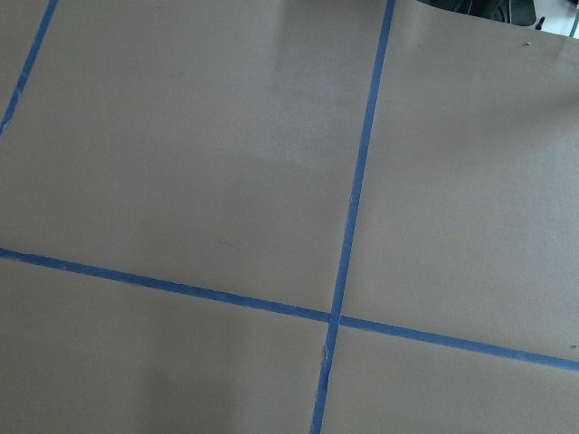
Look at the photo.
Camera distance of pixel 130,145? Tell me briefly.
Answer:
Roughly 469 millimeters.
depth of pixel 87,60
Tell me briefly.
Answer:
It's 488 millimeters away.
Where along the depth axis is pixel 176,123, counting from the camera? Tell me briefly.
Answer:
I'd estimate 478 millimeters.
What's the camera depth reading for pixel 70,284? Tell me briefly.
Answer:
I'd estimate 433 millimeters.
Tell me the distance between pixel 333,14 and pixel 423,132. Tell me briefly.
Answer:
That's roughly 186 millimeters.
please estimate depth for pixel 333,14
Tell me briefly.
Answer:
About 521 millimeters.
